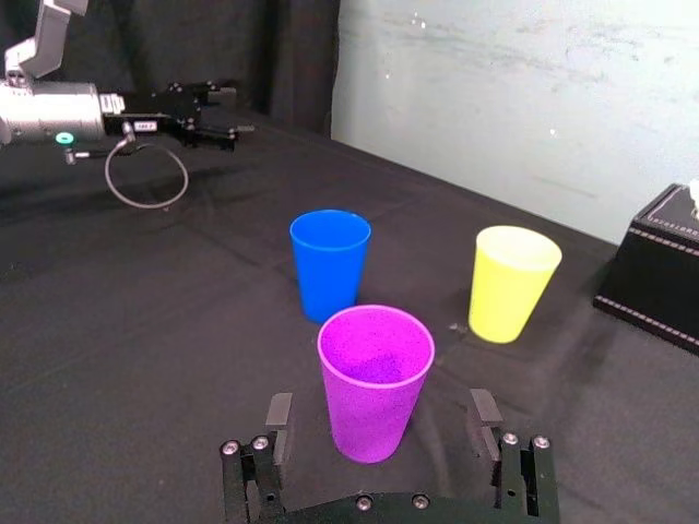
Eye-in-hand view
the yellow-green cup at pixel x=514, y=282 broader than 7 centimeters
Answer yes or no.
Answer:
No.
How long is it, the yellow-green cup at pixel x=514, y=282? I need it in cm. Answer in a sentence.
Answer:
It measures roughly 9.7 centimeters.
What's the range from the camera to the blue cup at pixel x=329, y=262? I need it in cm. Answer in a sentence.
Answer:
Its depth is about 32.1 centimeters.
